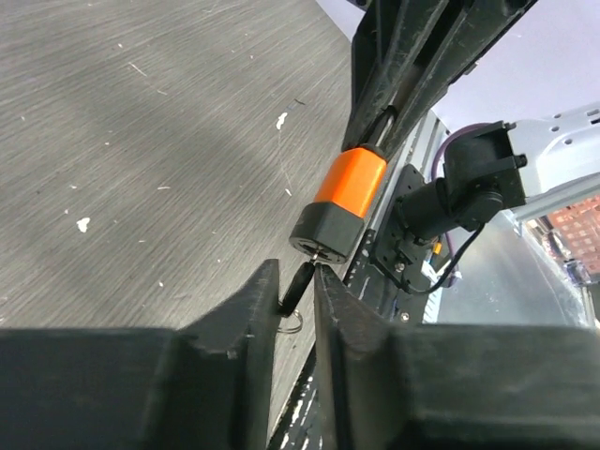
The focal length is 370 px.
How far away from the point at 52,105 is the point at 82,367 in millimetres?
289

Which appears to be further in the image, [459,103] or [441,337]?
[459,103]

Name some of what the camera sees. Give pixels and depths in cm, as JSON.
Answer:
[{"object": "key", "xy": [298, 286], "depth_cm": 14.1}, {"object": "orange lock", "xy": [349, 192], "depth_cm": 13.3}]

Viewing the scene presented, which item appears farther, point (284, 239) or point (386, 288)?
point (386, 288)

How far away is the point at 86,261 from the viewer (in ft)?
0.756

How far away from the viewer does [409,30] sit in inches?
5.48

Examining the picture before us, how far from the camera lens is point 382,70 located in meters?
0.145

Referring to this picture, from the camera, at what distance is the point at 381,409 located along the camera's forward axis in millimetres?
45

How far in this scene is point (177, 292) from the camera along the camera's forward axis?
258mm

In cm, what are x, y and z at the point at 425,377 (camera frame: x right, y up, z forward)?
(1.1, -1.3, 3.2)

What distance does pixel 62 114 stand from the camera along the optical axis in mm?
258

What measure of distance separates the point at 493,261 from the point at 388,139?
52.0 cm

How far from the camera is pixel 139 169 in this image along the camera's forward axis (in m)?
0.278

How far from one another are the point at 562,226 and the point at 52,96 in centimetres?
93.7

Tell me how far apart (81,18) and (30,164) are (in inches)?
5.81

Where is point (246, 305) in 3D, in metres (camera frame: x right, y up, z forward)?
(-0.014, -0.020, 0.095)

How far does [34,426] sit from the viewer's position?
29 millimetres

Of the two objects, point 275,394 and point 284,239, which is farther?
point 284,239
